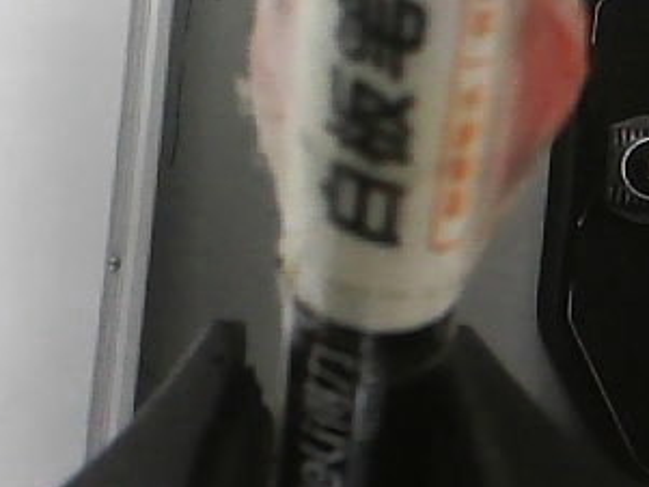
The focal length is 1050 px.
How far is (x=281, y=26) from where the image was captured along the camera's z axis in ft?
0.259

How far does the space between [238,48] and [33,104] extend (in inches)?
28.49

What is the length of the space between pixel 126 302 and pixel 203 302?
692mm

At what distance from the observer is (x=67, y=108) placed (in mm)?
349

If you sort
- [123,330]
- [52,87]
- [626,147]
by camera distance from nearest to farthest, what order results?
[52,87], [123,330], [626,147]

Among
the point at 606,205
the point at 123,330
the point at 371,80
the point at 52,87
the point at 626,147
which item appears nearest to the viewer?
the point at 371,80

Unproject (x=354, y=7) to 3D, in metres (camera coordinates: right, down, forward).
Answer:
(0.002, -0.016, 0.070)

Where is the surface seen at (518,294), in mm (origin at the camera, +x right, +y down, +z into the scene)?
(190, 49, 1036)

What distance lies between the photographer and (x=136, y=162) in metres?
0.372

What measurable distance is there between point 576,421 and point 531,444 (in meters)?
0.981

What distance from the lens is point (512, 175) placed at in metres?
0.090

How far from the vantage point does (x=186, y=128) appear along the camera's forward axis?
3.457 feet

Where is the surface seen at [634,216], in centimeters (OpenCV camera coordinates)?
(25.5, -2.2, 86.4)

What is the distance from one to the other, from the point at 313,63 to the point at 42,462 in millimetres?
311

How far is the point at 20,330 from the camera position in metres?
0.346

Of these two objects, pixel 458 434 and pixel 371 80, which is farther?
pixel 458 434

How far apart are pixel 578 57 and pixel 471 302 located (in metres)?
0.967

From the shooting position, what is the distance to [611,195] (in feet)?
2.856

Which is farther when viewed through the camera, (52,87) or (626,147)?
(626,147)

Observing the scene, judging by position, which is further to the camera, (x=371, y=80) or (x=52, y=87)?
(x=52, y=87)

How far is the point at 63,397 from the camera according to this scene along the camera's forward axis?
0.363m

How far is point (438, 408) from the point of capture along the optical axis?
0.102 m
